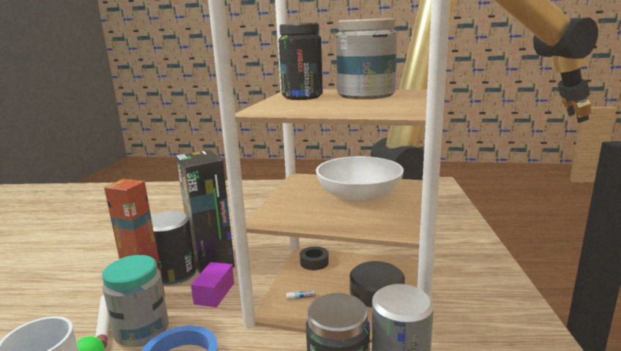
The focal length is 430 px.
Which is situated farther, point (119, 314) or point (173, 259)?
point (173, 259)

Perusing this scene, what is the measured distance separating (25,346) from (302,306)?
13.98 inches

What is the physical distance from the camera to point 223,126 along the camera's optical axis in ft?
1.725

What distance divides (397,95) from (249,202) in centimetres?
55.1

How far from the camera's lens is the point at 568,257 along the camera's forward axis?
7.711 feet

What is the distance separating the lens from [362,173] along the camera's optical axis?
71.6 centimetres

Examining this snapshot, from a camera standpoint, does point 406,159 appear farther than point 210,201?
Yes

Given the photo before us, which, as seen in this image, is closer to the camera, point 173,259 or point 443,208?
point 173,259

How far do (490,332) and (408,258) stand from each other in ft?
0.672

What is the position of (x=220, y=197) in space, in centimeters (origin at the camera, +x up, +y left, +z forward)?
(-3.7, 15.2, 73.1)

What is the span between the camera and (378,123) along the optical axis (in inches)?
19.00

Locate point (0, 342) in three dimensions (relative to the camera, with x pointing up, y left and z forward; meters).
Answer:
(-0.185, 0.343, 0.478)

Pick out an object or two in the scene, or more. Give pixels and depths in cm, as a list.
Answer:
- battery (300, 295): 67.0 cm
- can (373, 279): 65.5 cm
- bowl (359, 175): 71.5 cm
- jar (300, 61): 59.8 cm

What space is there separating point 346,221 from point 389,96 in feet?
0.627

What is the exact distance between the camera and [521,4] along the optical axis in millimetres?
904

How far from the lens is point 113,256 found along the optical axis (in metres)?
0.838

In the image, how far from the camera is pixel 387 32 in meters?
0.580

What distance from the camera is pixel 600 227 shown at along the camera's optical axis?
1428mm
